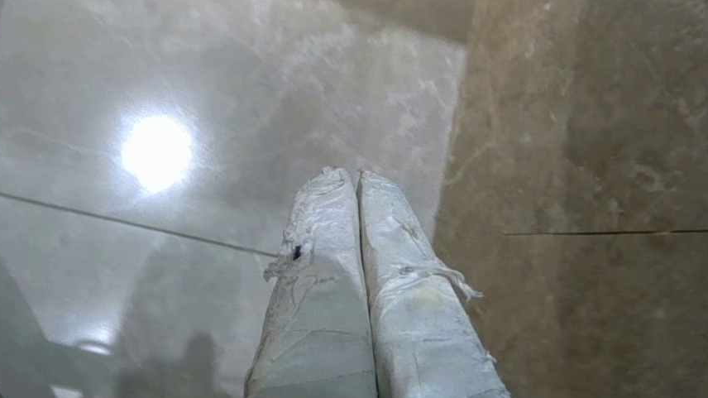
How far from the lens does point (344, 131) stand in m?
0.677

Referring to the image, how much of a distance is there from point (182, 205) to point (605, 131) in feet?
1.430

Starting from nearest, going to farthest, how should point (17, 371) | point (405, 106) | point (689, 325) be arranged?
point (689, 325), point (17, 371), point (405, 106)

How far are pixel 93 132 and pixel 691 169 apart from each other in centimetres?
56.0

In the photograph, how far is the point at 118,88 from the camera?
0.587 meters

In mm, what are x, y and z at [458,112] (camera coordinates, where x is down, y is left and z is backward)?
(-113, -137, -726)

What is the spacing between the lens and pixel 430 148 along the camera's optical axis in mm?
715

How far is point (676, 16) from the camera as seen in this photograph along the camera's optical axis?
1.482ft

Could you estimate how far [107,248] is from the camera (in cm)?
56.4

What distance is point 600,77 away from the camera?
20.02 inches

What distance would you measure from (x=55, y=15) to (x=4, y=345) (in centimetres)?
36.1

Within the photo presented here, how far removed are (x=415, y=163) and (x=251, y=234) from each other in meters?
0.233

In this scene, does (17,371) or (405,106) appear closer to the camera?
(17,371)

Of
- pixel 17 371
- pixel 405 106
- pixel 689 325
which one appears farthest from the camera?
pixel 405 106

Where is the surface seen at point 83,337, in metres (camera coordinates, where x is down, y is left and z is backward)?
(0.149, 0.291, -0.546)

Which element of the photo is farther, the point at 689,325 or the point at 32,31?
the point at 32,31

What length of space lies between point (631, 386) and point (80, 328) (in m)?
0.517

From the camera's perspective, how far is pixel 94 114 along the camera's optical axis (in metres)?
0.575

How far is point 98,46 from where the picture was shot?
58.3 cm

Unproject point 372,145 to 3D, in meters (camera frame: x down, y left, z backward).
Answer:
(-0.068, -0.022, -0.688)

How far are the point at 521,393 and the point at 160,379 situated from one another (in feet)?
1.233

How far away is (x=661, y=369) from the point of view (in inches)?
15.06
